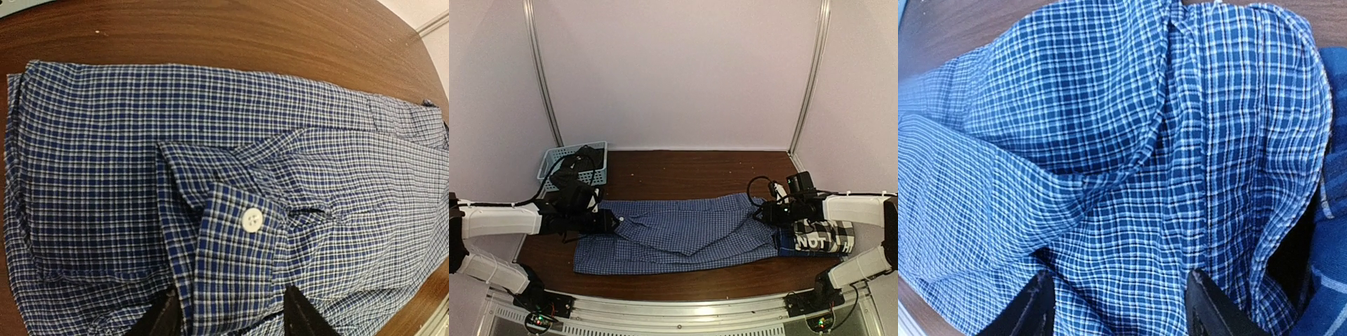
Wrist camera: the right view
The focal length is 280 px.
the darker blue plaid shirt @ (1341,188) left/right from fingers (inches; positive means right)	+2.9
